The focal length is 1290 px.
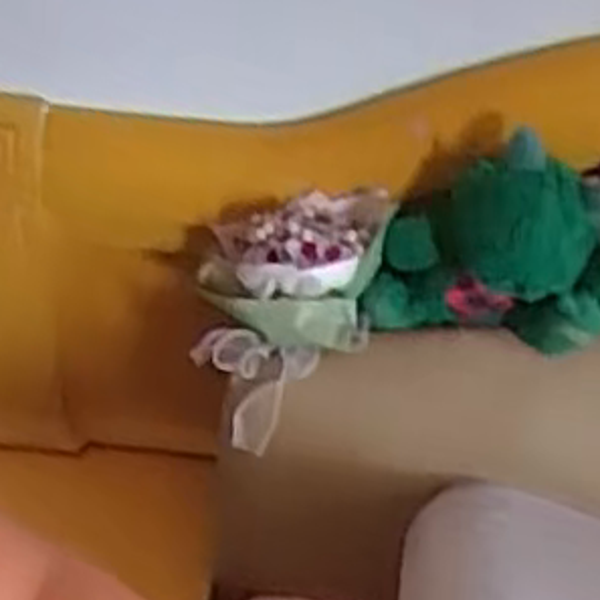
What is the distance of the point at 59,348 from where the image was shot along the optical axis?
142.3 cm

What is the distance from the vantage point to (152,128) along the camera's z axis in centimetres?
127.7

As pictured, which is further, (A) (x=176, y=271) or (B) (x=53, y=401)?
(B) (x=53, y=401)

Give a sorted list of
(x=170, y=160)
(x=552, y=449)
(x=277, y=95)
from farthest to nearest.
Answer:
(x=552, y=449) > (x=170, y=160) > (x=277, y=95)

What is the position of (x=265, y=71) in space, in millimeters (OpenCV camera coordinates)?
(-28, -190, 1104)

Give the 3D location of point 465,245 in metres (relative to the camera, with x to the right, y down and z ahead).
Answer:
(0.157, -0.051, 1.224)

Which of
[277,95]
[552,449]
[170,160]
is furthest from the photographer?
[552,449]

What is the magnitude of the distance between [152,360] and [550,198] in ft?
1.550

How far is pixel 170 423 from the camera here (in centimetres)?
141.1

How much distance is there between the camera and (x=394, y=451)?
1.501 meters

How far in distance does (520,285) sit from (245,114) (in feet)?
0.975

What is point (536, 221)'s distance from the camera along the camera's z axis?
117.5 centimetres

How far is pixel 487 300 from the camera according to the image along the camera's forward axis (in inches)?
47.84

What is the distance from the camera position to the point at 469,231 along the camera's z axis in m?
1.214

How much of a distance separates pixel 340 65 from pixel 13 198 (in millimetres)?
411

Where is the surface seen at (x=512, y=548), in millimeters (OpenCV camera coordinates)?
(190, 223, 1139)

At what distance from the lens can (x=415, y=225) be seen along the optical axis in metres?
1.191

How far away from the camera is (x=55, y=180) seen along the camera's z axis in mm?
1327

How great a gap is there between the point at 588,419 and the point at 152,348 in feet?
1.560

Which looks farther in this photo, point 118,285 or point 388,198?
point 118,285

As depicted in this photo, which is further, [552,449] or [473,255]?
[552,449]

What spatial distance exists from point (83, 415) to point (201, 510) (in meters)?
0.170

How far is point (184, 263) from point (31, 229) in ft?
0.572
